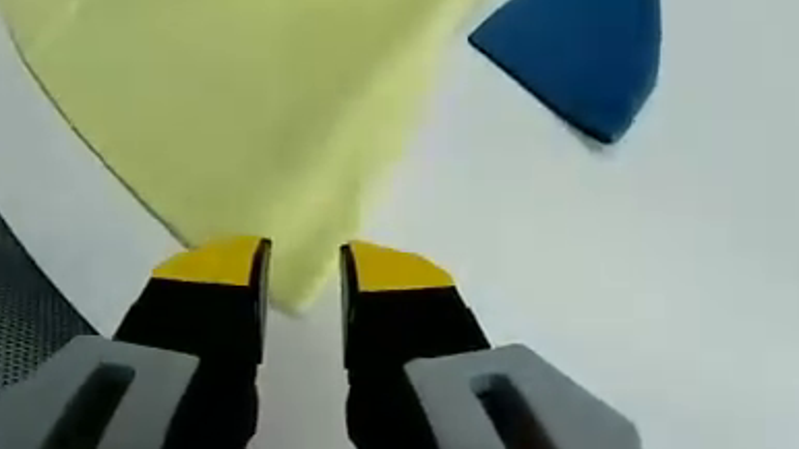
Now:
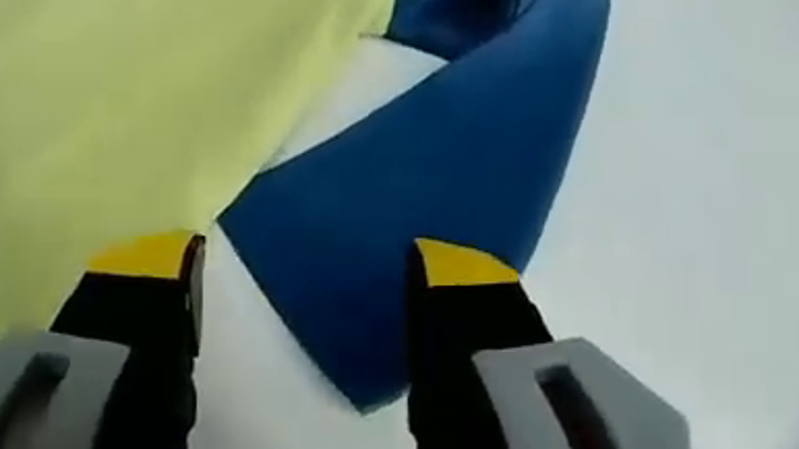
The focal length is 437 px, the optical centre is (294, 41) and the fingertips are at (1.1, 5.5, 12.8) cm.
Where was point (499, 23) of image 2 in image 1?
out of view
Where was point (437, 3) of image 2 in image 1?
out of view
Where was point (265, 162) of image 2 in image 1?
[481, 17]
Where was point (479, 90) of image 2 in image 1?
out of view
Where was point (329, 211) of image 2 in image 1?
[537, 32]
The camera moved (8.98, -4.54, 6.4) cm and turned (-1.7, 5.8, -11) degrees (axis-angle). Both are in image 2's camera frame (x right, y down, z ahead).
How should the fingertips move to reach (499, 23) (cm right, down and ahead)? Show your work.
Match in image 1: out of view, so can't triangulate
Depth: about 17.9 cm
Right of the camera: about 9.1 cm
Down from the camera: about -0.8 cm
From the fingertips = (right, down, depth) - fingertips = (9.1, -0.8, 17.9) - (1.1, 5.5, 12.8) = (8.0, -6.3, 5.1) cm
Would the fingertips close on that exact spot? no
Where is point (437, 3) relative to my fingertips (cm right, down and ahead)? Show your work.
Match in image 1: out of view, so can't triangulate
Depth: about 19.2 cm
Right of the camera: about 6.5 cm
Down from the camera: about -1.7 cm
From the fingertips = (right, down, depth) - fingertips = (6.5, -1.7, 19.2) - (1.1, 5.5, 12.8) = (5.4, -7.2, 6.4) cm
Would the fingertips close on that exact spot? no
